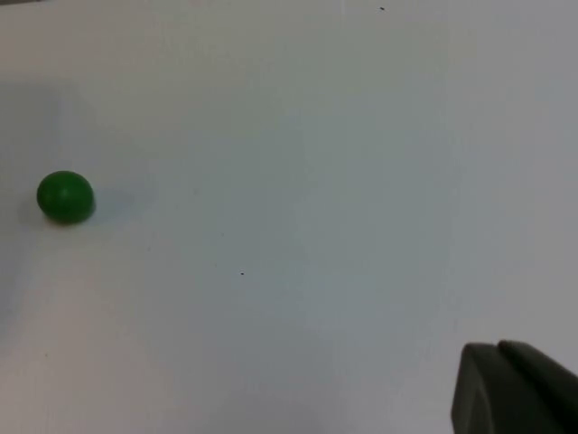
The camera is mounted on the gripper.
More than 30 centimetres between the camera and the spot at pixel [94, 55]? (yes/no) yes
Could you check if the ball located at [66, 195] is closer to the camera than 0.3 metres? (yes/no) no
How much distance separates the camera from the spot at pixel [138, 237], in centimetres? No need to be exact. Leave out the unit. 47
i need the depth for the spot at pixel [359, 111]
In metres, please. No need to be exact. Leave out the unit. 0.54
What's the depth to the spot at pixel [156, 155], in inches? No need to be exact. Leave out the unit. 21
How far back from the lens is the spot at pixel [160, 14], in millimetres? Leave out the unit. 655
